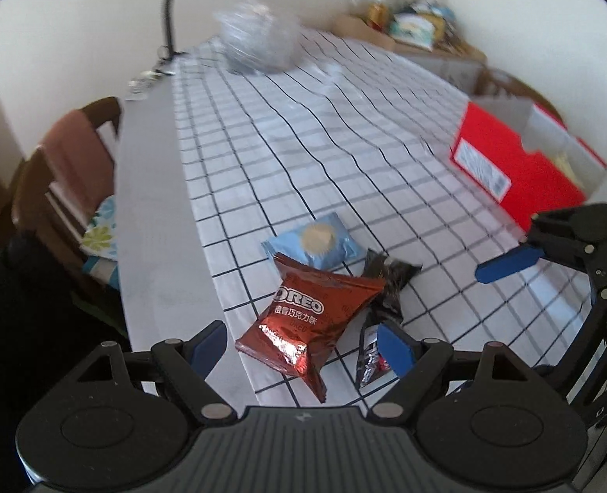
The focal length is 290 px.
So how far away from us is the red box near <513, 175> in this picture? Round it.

~0.31m

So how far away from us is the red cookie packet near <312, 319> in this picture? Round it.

~0.18m

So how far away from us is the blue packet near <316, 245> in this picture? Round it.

~0.28m

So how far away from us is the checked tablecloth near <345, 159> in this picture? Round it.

~0.39m

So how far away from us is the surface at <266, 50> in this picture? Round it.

~0.55m

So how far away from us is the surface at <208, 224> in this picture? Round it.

~0.31m

